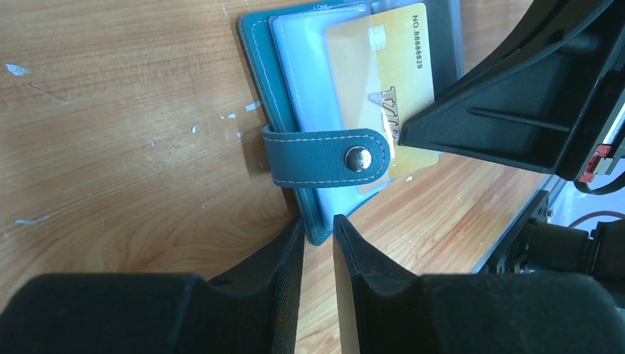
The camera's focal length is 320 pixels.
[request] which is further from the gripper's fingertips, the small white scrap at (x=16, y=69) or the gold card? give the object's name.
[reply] the small white scrap
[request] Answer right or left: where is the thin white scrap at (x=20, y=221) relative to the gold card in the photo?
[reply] left
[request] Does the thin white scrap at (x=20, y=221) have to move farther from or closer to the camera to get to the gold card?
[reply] farther
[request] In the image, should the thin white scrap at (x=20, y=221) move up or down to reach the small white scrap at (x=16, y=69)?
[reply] up
